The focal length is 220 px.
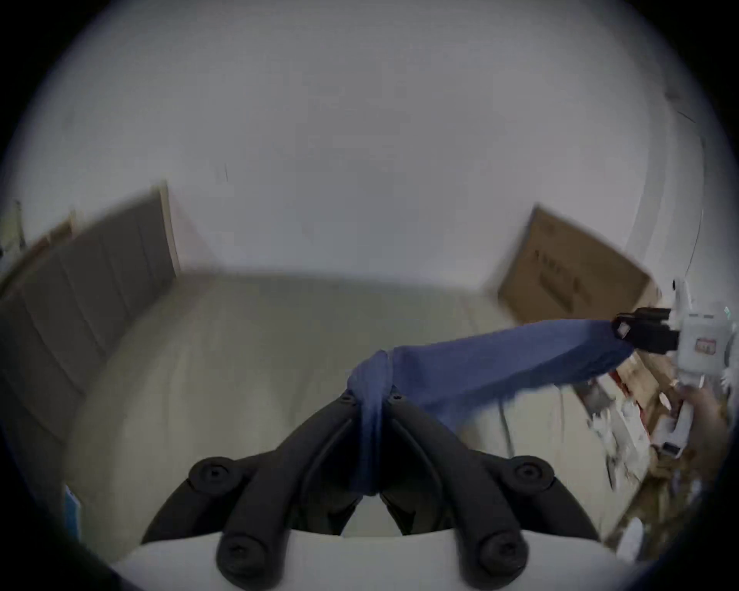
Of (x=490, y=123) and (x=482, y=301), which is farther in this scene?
(x=482, y=301)

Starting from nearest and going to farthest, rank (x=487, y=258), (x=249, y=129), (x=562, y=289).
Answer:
(x=249, y=129) → (x=562, y=289) → (x=487, y=258)

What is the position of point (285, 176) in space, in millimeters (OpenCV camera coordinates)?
(-275, -392, 614)

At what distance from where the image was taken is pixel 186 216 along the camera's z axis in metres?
0.616

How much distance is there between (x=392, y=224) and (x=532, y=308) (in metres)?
0.683

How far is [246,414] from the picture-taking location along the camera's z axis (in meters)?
0.320

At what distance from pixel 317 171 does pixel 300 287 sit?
14.98 inches

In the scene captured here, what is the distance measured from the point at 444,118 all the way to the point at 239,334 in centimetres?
88.0

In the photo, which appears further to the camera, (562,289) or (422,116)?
(562,289)

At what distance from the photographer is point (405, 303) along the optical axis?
27.87 inches

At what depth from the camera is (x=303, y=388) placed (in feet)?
1.299

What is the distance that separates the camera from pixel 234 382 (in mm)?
365

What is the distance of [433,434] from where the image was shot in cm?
6.7

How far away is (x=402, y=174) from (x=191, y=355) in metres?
0.797

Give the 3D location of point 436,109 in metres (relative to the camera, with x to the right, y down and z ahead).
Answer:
(0.214, -0.604, 0.517)

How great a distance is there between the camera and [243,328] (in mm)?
484

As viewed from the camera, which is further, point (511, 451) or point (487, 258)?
point (487, 258)

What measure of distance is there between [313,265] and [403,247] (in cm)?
35.2

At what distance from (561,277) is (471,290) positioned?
1.285 ft

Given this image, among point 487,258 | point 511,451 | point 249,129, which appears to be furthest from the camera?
point 487,258

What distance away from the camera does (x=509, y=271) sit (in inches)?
36.34

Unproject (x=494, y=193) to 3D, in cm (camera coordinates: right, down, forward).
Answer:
(48.6, -40.5, 70.9)

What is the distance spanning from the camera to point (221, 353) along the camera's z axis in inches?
16.12
